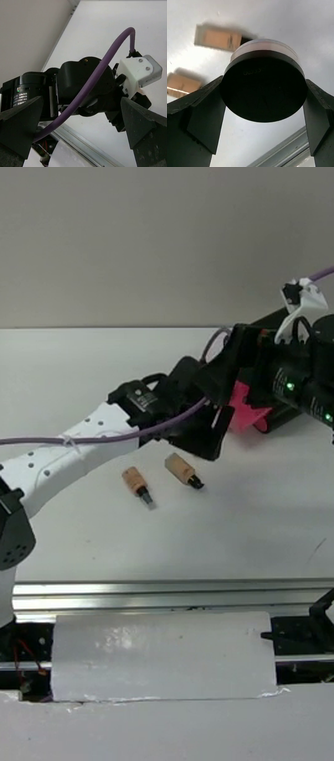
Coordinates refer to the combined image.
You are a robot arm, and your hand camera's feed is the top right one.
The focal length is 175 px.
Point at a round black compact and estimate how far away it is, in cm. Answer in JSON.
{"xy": [261, 96], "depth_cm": 12.1}
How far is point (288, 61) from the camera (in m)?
0.112
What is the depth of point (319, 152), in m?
0.095
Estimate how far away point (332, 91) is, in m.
0.356
